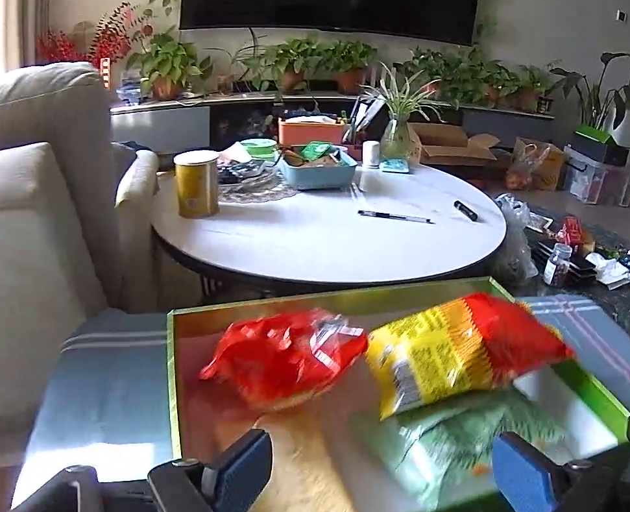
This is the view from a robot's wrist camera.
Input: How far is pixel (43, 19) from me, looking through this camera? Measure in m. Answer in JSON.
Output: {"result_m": 1.82}
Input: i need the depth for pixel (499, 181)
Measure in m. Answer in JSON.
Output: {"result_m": 2.46}
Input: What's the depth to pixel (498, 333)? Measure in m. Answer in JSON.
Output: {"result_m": 0.29}
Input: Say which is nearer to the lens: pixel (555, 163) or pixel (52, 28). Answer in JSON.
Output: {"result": "pixel (52, 28)"}
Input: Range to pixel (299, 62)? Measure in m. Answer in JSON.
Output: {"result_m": 2.15}
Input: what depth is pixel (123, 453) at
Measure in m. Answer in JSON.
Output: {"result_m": 0.29}
